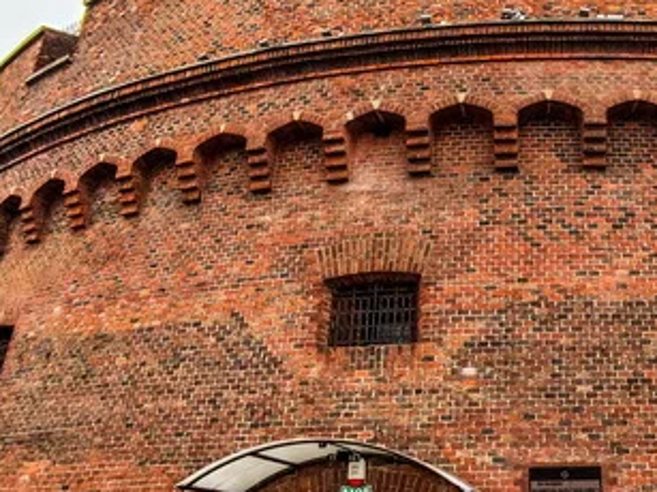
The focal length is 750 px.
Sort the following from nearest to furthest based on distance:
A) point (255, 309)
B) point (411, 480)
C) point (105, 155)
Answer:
1. point (411, 480)
2. point (255, 309)
3. point (105, 155)

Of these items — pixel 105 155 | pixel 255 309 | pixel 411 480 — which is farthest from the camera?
pixel 105 155

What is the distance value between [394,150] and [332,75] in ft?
4.53

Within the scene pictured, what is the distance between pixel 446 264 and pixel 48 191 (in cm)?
634

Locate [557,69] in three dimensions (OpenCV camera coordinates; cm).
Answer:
(291, -225, 924)

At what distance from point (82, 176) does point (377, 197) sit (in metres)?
4.49

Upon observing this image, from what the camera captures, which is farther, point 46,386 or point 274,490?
point 46,386

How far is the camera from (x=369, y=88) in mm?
9926

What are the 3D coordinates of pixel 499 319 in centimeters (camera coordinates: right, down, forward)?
(195, 84, 834)

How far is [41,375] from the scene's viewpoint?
1085cm

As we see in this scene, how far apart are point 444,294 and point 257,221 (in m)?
2.72

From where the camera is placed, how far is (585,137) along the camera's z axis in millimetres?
8793

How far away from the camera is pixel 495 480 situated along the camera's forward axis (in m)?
7.65

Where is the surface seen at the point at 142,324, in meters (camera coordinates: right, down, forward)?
(-2.23, 0.99, 10.20)

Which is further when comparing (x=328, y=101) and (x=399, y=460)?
(x=328, y=101)

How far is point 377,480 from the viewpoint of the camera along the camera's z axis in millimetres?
8074

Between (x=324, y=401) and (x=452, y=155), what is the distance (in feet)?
11.1

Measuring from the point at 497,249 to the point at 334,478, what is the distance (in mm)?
3145

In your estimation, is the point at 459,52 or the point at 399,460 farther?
the point at 459,52

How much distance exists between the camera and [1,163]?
43.9 feet

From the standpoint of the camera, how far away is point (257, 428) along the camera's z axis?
8.88 metres

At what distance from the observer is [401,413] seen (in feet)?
27.3

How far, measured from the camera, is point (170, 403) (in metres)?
9.46
